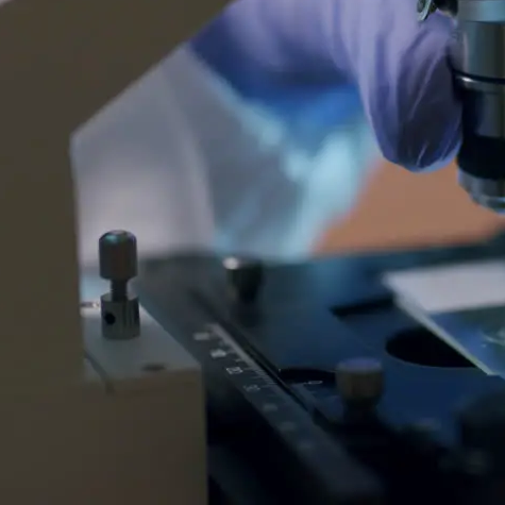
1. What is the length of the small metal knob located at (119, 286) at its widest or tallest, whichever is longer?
2.1 centimetres
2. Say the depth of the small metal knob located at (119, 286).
48.4 centimetres
